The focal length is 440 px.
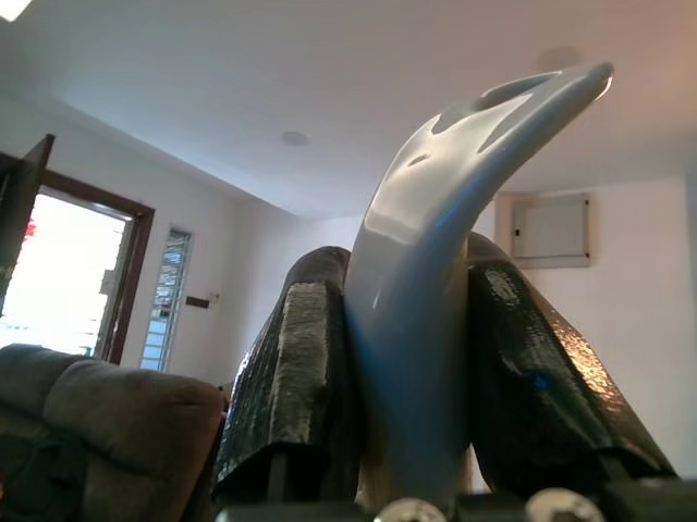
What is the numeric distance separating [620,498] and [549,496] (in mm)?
11

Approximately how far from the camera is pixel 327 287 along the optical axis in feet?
0.225

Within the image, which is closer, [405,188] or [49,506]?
[405,188]

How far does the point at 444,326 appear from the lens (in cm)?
6.4

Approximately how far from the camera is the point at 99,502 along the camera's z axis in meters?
0.806

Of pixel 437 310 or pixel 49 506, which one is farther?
pixel 49 506

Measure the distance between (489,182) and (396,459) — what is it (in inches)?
1.78

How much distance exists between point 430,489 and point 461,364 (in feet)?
0.072

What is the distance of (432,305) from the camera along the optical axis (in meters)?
0.063

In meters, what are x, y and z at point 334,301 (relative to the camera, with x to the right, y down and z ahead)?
(-0.002, 0.007, 0.066)

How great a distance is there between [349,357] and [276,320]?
0.041 ft

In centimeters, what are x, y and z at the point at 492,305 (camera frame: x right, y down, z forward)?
(2.1, 0.7, 6.3)

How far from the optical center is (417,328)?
6.3 cm

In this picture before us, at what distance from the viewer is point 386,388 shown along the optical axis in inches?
2.57

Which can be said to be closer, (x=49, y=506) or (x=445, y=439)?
(x=445, y=439)

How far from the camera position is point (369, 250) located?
0.220ft

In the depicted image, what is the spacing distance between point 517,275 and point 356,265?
0.98 inches

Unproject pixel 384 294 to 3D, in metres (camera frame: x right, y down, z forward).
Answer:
(0.005, 0.006, 0.063)

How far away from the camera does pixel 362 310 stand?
6.6cm

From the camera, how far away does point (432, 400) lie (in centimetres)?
6.6
